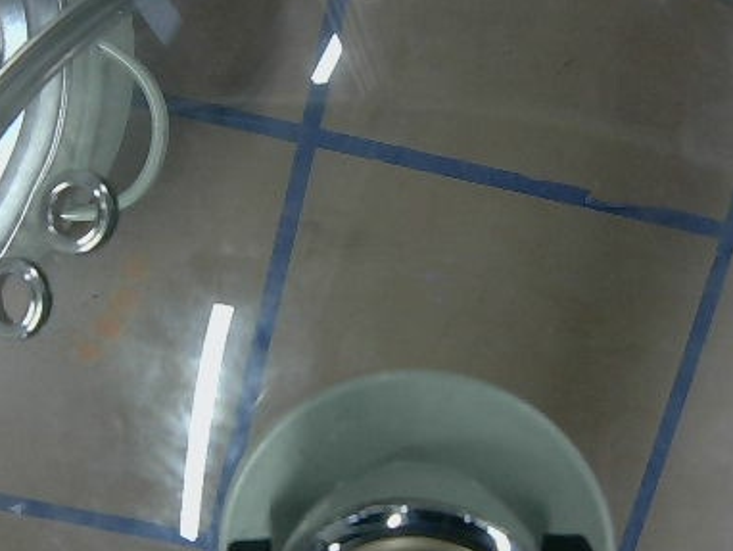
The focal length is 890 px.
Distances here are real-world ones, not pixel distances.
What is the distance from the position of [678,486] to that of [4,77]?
44.5 cm

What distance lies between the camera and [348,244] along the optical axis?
418 millimetres

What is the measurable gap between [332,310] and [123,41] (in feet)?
0.774

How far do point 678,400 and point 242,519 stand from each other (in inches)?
15.77

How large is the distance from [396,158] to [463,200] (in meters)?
0.043

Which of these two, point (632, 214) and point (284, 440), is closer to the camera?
point (284, 440)

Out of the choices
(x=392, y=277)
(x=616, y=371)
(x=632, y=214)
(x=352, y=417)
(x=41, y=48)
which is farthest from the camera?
(x=616, y=371)

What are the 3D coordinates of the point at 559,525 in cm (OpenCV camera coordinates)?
(3.3, 4.3, 15.6)

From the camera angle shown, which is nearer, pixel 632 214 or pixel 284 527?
pixel 284 527

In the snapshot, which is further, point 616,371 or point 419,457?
point 616,371

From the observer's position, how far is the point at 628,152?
0.424 metres

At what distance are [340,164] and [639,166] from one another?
0.477 feet

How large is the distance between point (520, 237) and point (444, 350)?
0.074m

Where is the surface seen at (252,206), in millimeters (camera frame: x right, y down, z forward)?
(-51, -31, 397)

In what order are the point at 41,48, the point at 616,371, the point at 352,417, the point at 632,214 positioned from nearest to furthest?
the point at 352,417 → the point at 41,48 → the point at 632,214 → the point at 616,371

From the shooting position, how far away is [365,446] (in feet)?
0.488

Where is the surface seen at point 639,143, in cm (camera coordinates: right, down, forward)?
(12.6, -6.1, 41.0)

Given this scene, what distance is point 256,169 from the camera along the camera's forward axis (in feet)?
1.317

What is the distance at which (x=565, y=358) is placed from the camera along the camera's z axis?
1.560ft

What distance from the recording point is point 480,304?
0.436 meters

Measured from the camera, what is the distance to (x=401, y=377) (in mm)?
145

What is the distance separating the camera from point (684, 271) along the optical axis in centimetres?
47.9

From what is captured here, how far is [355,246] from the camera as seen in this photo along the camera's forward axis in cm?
41.9
